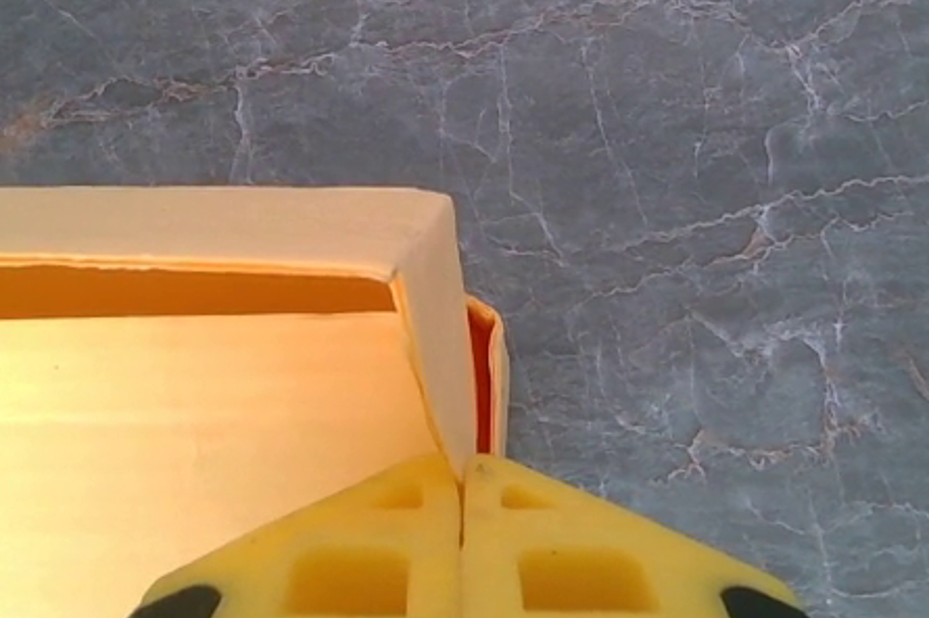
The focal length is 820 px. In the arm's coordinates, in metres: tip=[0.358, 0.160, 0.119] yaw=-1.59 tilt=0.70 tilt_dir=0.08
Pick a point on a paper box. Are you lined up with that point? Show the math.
Paper box: pixel (107, 426)
Spot straight below the gripper: (508, 444)
Error right in the picture ≈ -0.046 m
Error up in the picture ≈ 0.008 m
Picture right, in the arm's axes = (cos(yaw), sin(yaw)) = (cos(-1.59), sin(-1.59)) = (-0.019, -1.000)
Picture up, in the arm's axes = (-sin(yaw), cos(yaw)) = (1.000, -0.019)
Move = error right * picture right + error up * picture up = -0.046 * (-0.019, -1.000) + 0.008 * (1.000, -0.019) = (0.009, 0.046) m
New position = tip + move = (0.358, 0.160) + (0.009, 0.046) = (0.367, 0.206) m
Length of the move = sqrt(0.009^2 + 0.046^2) = 0.047 m
Lined up (within 0.02 m)? 0.047 >= 0.02, so no
